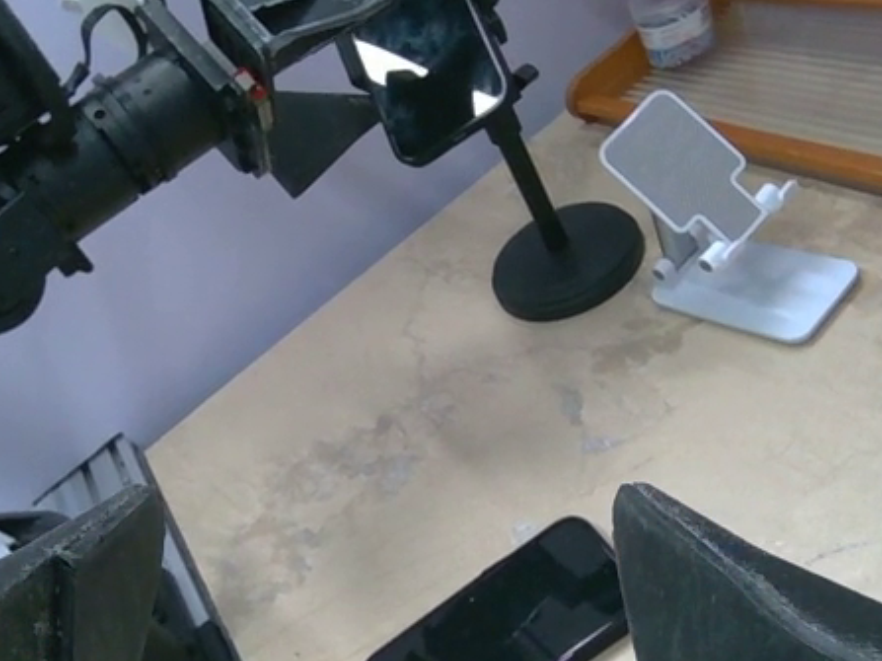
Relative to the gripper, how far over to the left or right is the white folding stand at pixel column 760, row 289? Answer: right: 22 cm
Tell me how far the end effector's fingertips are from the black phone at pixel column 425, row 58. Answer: 38 cm
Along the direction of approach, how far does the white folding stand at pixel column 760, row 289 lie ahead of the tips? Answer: 30 cm
